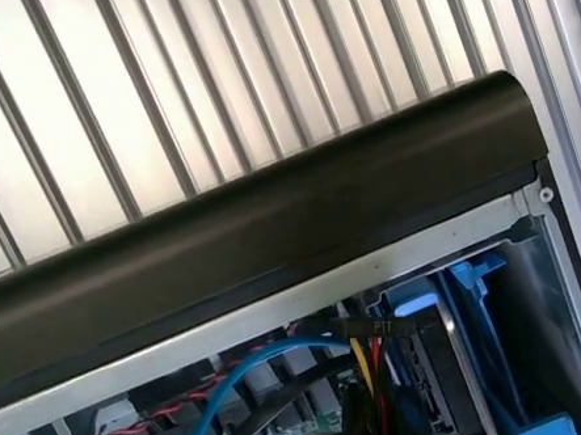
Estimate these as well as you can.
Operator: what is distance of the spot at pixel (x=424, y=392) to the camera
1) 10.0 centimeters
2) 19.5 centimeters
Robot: 2) 19.5 centimeters
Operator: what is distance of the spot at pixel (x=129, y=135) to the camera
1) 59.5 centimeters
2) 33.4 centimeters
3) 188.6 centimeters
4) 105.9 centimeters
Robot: 2) 33.4 centimeters
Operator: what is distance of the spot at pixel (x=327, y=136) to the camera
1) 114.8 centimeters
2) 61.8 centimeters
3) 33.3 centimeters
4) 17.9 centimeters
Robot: 3) 33.3 centimeters
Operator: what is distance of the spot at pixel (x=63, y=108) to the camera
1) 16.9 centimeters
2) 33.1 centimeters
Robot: 2) 33.1 centimeters
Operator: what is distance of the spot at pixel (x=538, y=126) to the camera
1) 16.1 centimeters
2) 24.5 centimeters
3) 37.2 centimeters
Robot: 1) 16.1 centimeters
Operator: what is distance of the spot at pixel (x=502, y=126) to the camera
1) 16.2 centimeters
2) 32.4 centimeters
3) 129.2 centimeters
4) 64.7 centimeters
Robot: 1) 16.2 centimeters
